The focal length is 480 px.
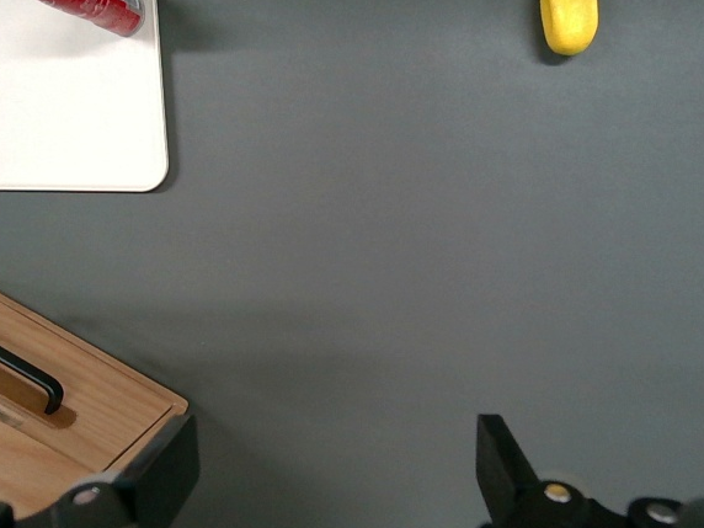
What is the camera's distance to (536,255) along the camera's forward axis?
1.734 ft

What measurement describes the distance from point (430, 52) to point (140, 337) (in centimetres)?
48.6

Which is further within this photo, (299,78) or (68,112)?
(68,112)

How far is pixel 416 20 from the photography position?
1.606 ft

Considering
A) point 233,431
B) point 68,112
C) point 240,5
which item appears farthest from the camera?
point 233,431

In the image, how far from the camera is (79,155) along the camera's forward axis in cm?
56.0

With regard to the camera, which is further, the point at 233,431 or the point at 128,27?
the point at 233,431

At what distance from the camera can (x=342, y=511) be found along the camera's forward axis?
630 mm

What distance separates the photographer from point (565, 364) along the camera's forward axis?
1.813ft

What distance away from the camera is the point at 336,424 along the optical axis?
1.977 ft

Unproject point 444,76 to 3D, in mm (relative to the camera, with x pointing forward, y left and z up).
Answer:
(498, -99, 198)

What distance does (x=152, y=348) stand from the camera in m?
0.609

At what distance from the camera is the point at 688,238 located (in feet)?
1.660

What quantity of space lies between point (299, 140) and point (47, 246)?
1.140 feet

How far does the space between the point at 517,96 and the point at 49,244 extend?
1.901 feet

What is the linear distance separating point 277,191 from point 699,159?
17.98 inches

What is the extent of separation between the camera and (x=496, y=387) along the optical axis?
0.568m

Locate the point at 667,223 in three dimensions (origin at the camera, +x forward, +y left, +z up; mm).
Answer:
(505, -344, 44)

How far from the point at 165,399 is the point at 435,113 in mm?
470

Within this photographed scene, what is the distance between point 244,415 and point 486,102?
1.566ft

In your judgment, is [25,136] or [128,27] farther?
[25,136]

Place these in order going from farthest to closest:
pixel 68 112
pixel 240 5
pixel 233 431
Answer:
pixel 233 431 → pixel 68 112 → pixel 240 5

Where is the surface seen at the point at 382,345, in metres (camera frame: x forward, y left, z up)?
(0.572, -0.037, -0.098)
